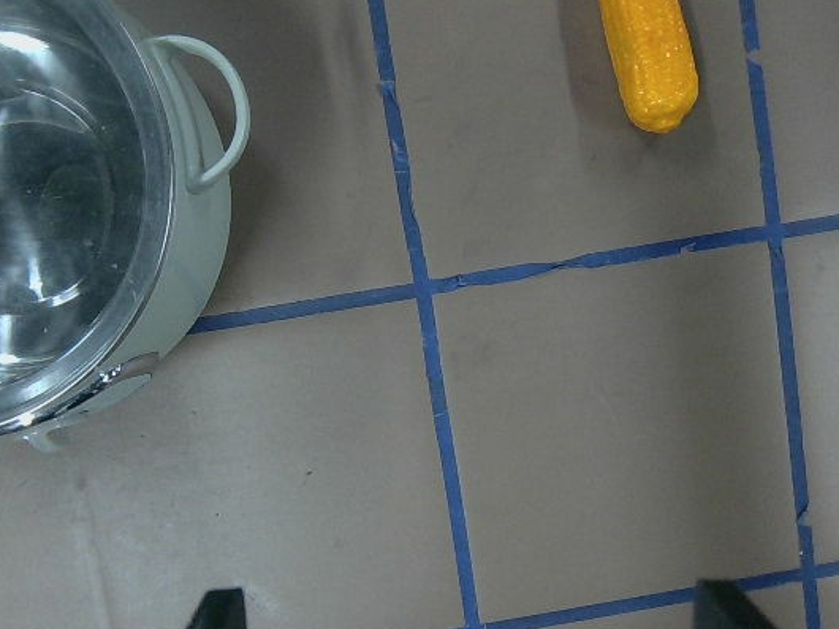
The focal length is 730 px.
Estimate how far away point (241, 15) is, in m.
0.46
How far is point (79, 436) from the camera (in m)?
0.48
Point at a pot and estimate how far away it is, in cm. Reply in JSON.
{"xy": [45, 194], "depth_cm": 41.7}
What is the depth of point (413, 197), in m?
0.47
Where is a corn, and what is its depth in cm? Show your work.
Position in the image: (645, 37)
Edge pixels: (608, 50), (687, 30)
Apparent size = √((687 - 608)² + (50 - 30)²) = 81 px
Actual size ≈ 4.7 cm
Distance from the camera = focal length · actual size / apparent size = 730 · 4.7 / 81 = 42.4 cm
